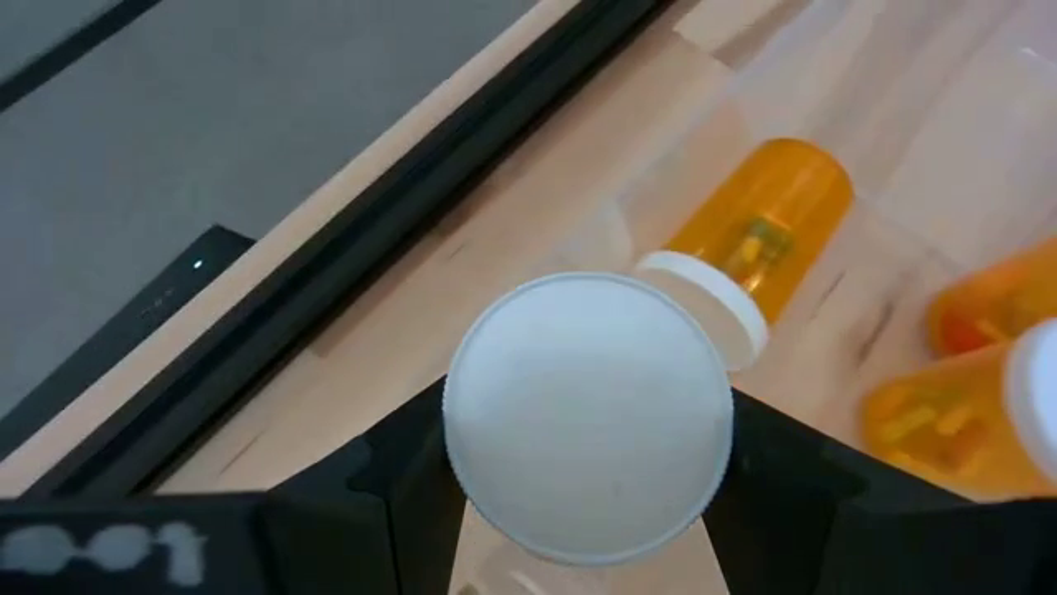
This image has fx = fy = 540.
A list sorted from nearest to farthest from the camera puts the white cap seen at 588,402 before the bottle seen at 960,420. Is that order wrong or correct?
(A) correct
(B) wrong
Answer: (A)
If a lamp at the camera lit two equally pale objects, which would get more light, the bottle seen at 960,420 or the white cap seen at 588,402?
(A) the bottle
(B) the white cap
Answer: (B)
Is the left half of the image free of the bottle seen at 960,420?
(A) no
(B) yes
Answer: (B)
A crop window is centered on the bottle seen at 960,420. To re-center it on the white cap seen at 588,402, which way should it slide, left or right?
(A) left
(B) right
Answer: (A)
